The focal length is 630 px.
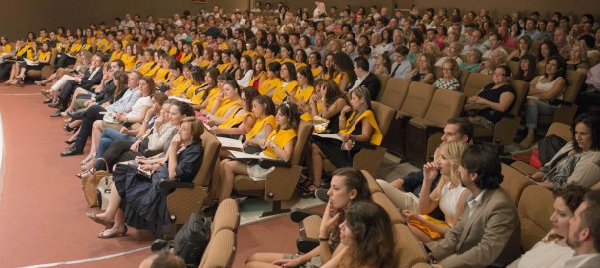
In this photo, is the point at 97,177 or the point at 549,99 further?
the point at 549,99

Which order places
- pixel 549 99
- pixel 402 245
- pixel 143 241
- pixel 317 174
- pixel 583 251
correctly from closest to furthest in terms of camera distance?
pixel 583 251
pixel 402 245
pixel 143 241
pixel 317 174
pixel 549 99

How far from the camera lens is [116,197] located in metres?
4.50

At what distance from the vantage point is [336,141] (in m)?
5.45

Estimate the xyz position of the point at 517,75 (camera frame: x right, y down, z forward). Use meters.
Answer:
(2.41, -0.65, 6.97)

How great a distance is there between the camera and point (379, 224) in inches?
98.5

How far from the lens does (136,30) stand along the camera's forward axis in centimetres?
1418

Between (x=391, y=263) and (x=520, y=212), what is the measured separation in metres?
1.11

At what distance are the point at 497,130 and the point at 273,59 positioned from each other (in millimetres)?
4133

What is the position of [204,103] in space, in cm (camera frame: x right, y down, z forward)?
(-109, -35, 719)

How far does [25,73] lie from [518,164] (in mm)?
9924

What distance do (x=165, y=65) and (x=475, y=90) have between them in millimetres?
4763

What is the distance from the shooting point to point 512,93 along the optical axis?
6.01 metres

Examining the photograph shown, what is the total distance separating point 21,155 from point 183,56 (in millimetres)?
4450

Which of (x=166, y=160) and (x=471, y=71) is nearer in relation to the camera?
(x=166, y=160)

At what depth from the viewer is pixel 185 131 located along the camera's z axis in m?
4.49

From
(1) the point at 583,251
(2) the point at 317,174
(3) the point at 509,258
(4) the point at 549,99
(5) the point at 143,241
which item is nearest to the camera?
(1) the point at 583,251

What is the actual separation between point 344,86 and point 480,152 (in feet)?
13.9

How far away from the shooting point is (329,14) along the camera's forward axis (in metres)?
16.3

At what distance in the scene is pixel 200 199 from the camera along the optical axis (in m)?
4.49

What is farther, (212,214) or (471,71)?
(471,71)

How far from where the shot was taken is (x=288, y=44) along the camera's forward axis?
901 centimetres

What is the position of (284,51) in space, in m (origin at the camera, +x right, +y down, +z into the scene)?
(-0.22, -1.17, 8.85)
